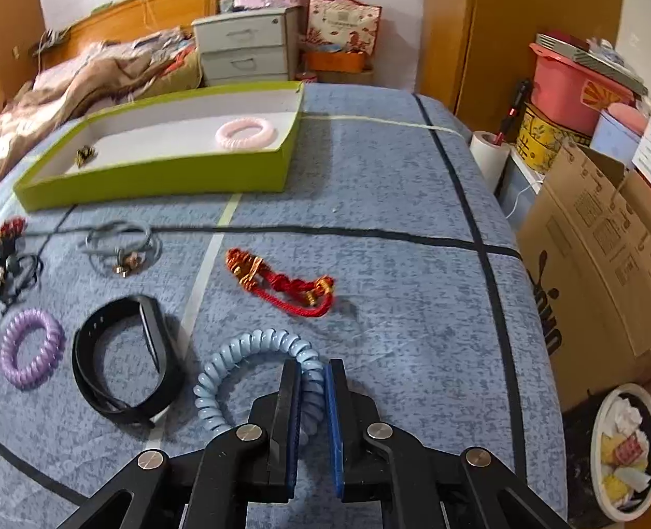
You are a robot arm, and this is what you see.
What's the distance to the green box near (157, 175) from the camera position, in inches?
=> 7.6 in, roughly.
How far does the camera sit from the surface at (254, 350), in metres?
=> The camera is 0.130 m from the surface at (254, 350).
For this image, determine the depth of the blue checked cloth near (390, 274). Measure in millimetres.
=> 160 mm.
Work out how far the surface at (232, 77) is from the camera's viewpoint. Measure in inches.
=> About 46.1 in.
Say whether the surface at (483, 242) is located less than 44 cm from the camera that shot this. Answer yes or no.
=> Yes.
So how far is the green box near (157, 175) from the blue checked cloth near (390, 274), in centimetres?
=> The distance is about 16.5 cm.
